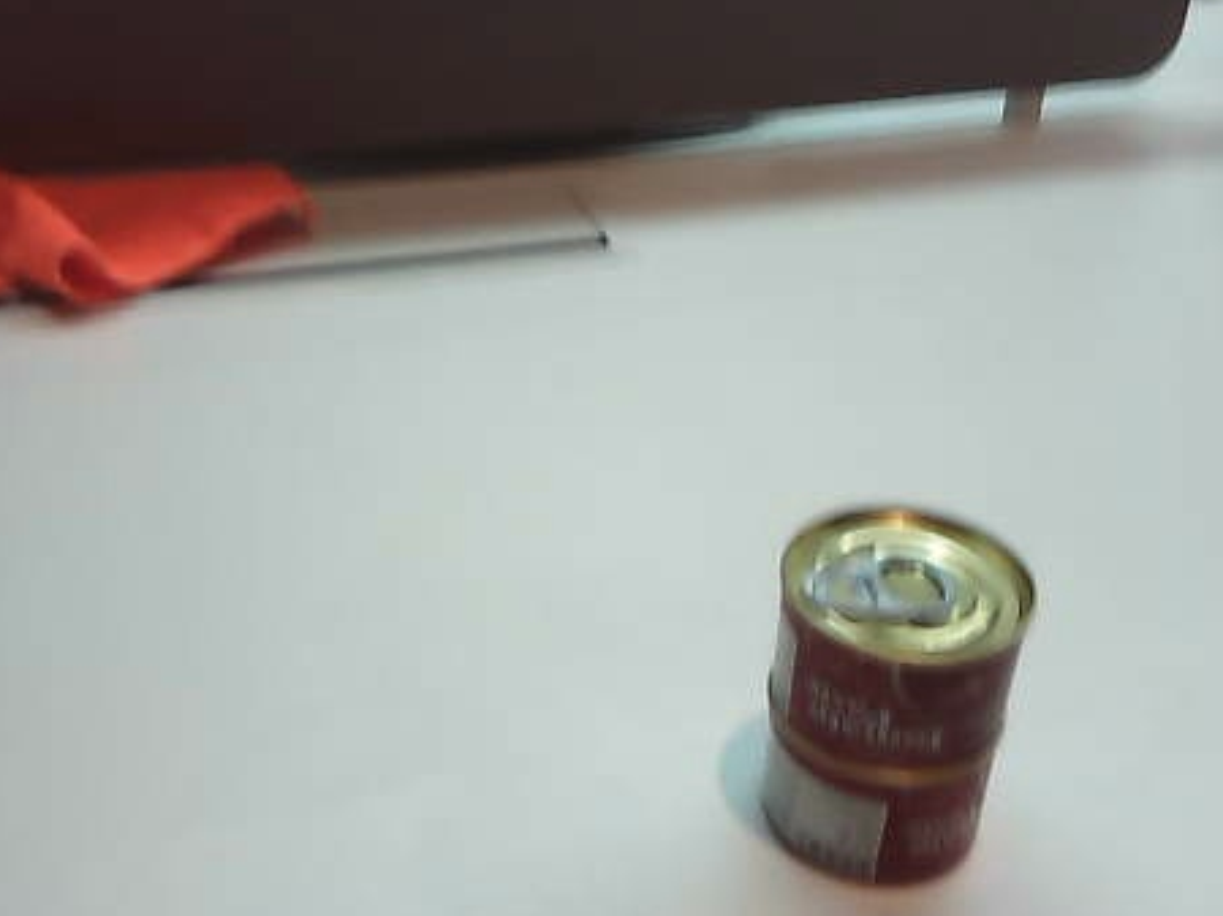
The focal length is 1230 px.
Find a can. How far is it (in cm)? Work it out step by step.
Location: (906, 602)
Opposite edges: (834, 871), (926, 513)
Size in the image = √((926 − 834)² + (871 − 513)²) = 370 px
Actual size ≈ 8.5 cm
Distance = focal length × actual size ÷ size in the image = 1230 × 8.5 ÷ 370 = 28.3 cm
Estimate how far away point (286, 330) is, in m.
0.546
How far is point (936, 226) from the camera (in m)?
0.647
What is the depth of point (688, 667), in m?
0.353
